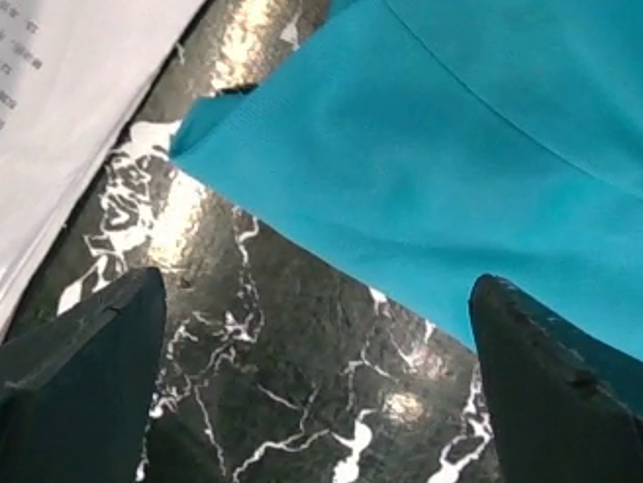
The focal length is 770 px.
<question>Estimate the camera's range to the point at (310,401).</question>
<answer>27.3 cm</answer>
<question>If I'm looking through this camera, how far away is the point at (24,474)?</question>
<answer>8.5 cm</answer>
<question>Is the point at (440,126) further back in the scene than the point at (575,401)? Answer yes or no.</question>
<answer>yes</answer>
